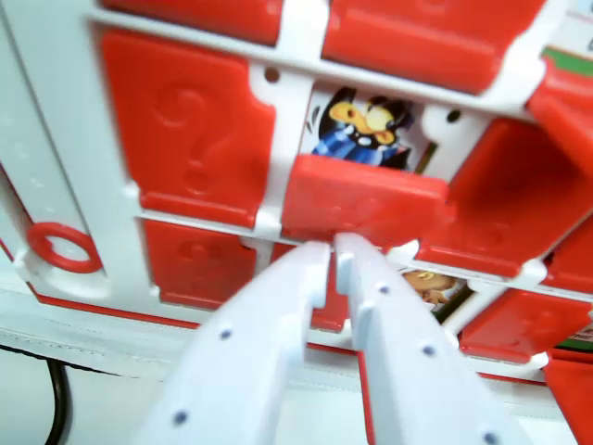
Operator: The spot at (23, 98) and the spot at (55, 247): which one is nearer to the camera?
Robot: The spot at (23, 98).
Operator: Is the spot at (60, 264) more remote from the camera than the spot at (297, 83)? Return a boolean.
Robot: True
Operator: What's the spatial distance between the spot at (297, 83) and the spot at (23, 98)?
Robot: 5.0 cm.
